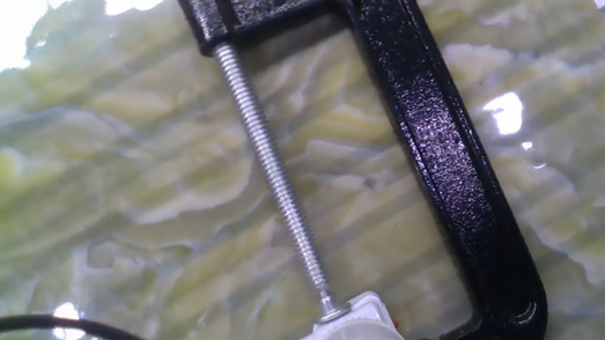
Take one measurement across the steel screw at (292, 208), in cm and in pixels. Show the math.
Actual span ≈ 17.6 cm
Opposite edges: (226, 43), (336, 318)
Span in the image = √((336 - 226)² + (318 - 43)²) = 296 px
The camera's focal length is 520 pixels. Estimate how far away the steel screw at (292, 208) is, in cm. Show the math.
Distance from the camera = focal length · actual span / span in the image = 520 · 17.6 / 296 = 30.9 cm
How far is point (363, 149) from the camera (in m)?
0.336
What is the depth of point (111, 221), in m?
0.329
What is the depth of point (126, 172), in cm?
33.0
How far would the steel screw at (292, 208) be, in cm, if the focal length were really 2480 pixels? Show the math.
Distance from the camera = focal length · actual span / span in the image = 2480 · 17.6 / 296 = 147.5 cm
